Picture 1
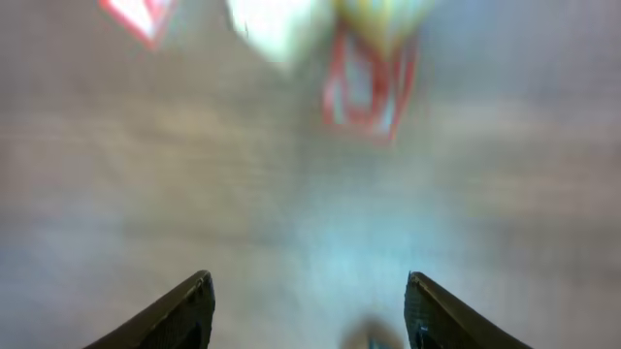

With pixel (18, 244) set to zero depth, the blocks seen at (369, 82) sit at -9 cm.
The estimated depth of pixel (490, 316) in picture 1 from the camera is 17 cm.
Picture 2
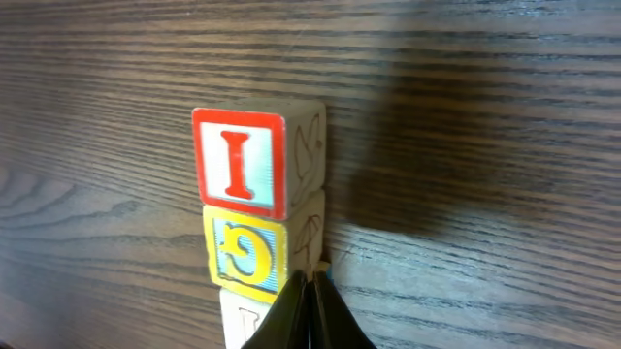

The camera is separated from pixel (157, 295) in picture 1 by 22 cm.
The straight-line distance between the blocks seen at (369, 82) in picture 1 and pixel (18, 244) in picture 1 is 27 cm.
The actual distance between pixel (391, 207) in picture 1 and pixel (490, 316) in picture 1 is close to 9 cm.
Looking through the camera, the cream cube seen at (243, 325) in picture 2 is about 11 cm away.
